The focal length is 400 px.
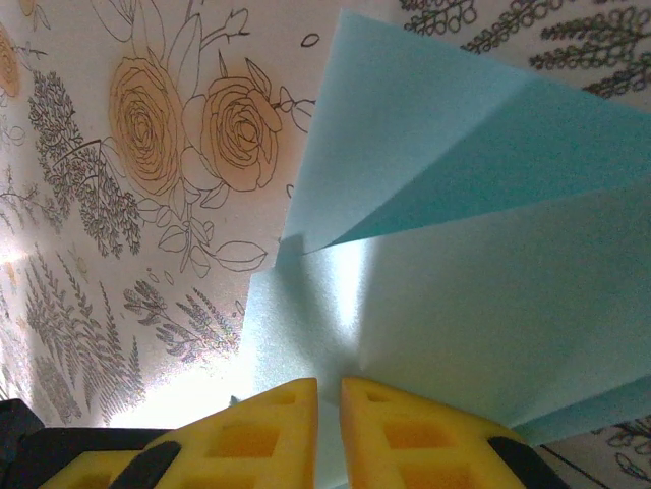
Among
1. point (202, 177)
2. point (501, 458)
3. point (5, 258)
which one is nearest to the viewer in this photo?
point (501, 458)

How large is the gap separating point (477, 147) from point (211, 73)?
6.4 cm

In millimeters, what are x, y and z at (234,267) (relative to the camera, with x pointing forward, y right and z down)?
(106, -25, 6)

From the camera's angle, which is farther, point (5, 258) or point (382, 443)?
point (5, 258)

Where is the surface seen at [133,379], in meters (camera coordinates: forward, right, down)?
(0.173, -0.086, 0.059)

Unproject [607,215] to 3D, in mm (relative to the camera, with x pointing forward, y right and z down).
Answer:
(53, 38, -4)

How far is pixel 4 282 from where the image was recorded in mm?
272

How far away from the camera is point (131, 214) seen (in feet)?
0.44

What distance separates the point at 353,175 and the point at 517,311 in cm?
3.7

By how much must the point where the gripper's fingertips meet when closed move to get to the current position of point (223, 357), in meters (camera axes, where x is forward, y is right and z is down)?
(0.029, -0.034, -0.001)

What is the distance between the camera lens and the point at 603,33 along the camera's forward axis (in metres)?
0.05

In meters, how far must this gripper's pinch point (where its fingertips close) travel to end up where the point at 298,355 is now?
0.01

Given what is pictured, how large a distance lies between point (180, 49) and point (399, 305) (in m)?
0.08

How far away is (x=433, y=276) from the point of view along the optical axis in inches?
2.79

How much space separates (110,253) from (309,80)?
4.59 inches

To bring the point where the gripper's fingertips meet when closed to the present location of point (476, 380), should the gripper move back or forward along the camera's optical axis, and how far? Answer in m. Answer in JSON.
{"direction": "back", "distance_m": 0.023}

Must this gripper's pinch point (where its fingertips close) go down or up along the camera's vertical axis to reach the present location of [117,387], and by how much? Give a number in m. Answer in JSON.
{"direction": "down", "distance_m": 0.033}

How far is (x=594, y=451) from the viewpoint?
6.2 centimetres

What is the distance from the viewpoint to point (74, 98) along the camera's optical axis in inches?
5.37

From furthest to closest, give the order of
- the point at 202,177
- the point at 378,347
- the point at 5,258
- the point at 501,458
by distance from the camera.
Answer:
the point at 5,258 → the point at 202,177 → the point at 378,347 → the point at 501,458

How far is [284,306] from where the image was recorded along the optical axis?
0.324 ft

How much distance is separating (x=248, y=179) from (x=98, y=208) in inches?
3.43

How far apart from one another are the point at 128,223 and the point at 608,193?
0.14m

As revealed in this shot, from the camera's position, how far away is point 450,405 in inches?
2.89

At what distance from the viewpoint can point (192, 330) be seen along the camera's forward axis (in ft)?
0.42

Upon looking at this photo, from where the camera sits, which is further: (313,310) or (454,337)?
(313,310)

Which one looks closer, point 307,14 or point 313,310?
point 307,14
